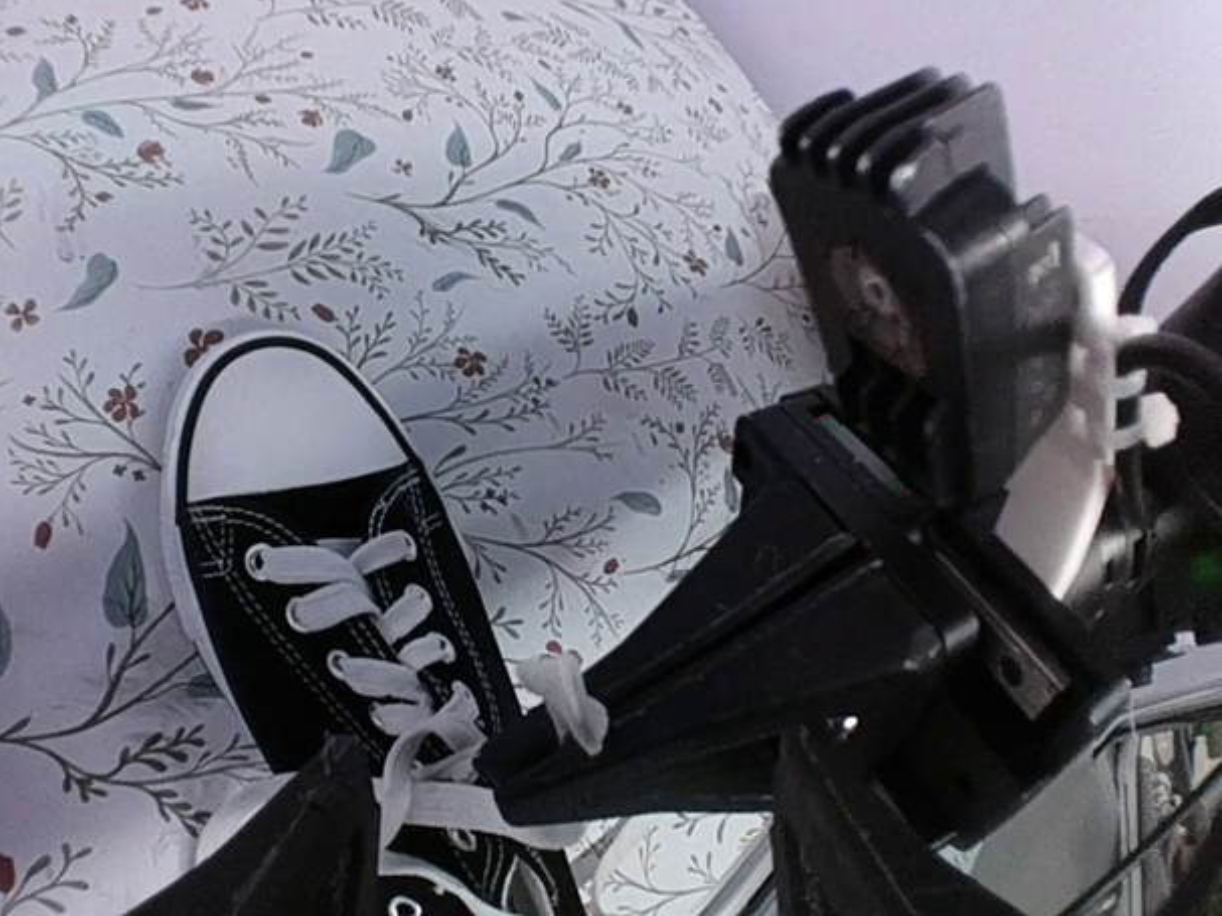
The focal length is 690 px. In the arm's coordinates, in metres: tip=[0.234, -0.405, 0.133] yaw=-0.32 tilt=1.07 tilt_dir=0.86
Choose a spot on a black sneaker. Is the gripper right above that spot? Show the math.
Black sneaker: pixel (325, 588)
Spot straight below the gripper: (504, 770)
Error right in the image ≈ -0.020 m
Error up in the image ≈ 0.042 m
Image right, in the arm's axes = (cos(yaw), sin(yaw)) = (cos(-0.32), sin(-0.32)) = (0.949, -0.315)
Image up, in the arm's axes = (-sin(yaw), cos(yaw)) = (0.315, 0.949)
Move = error right · image right + error up · image up = -0.020 · (0.949, -0.315) + 0.042 · (0.315, 0.949) = (-0.006, 0.046) m
Goal = tip + move = (0.234, -0.405) + (-0.006, 0.046) = (0.228, -0.359) m
Length of the move = √((-0.006)² + 0.046²) = 0.046 m
Lined up (within 0.02 m)? 0.046 ≥ 0.02, so no
